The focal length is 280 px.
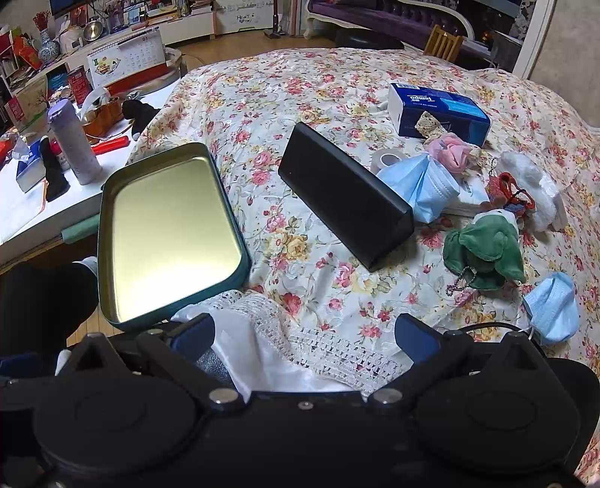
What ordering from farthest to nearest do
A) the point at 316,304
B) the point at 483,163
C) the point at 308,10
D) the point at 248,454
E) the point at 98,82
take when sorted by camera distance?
the point at 308,10, the point at 98,82, the point at 483,163, the point at 316,304, the point at 248,454

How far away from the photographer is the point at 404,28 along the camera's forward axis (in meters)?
1.162

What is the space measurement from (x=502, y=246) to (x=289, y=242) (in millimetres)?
208

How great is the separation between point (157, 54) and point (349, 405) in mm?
954

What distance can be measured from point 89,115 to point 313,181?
2.043ft

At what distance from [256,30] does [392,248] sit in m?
2.838

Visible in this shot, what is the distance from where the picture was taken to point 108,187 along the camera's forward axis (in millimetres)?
388

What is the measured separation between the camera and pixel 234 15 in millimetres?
1875

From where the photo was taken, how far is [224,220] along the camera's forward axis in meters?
0.370

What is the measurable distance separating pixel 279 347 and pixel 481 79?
76.3cm

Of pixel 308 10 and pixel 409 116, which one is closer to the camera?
pixel 409 116

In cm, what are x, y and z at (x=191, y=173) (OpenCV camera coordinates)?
(-19.5, -12.2, 42.9)

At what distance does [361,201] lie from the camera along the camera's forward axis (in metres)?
0.243

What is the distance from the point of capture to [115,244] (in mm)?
348

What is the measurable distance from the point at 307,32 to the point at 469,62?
1558mm

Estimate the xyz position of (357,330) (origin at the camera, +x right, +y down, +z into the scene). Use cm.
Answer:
(4.4, 7.3, 23.8)

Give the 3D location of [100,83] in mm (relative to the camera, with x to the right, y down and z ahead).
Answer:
(-613, -485, 549)

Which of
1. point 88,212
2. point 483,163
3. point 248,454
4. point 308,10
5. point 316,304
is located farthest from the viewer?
point 308,10

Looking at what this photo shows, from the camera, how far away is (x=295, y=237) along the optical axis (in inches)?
11.34

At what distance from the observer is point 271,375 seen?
22.4 centimetres

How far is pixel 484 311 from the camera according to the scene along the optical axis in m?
0.227

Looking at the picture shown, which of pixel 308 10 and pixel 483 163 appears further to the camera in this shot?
pixel 308 10

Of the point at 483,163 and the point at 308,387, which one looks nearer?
the point at 308,387
